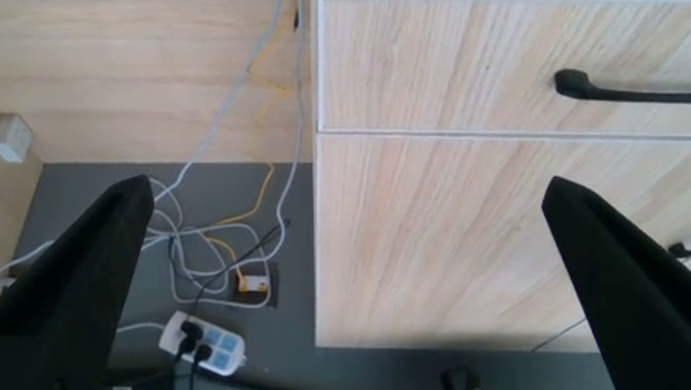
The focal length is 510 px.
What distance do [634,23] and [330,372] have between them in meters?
0.849

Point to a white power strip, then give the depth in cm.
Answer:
(211, 338), 100.6 cm

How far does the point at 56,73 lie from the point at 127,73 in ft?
0.452

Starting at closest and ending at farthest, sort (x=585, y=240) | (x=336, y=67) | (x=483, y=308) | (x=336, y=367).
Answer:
(x=585, y=240), (x=336, y=67), (x=483, y=308), (x=336, y=367)

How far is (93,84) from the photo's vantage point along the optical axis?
38.40 inches

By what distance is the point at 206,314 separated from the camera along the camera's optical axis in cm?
104.2

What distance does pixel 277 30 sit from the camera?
87.2 centimetres

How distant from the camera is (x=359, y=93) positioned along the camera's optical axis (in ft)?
1.183

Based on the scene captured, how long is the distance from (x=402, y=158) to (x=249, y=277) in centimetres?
72.2

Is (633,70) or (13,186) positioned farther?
(13,186)

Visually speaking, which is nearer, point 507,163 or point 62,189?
point 507,163

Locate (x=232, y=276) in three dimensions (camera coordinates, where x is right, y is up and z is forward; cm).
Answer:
(-24.1, -17.2, 107.5)

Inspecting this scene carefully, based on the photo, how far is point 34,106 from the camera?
1.021m

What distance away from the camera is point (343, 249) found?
58.7 cm

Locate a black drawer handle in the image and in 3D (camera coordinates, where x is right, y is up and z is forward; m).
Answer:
[653, 96], at (0.199, 0.064, 0.350)

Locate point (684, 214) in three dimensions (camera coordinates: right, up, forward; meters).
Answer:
(0.334, -0.020, 0.531)

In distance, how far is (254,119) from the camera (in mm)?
1067

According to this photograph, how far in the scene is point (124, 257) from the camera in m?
0.111

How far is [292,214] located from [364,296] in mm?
454
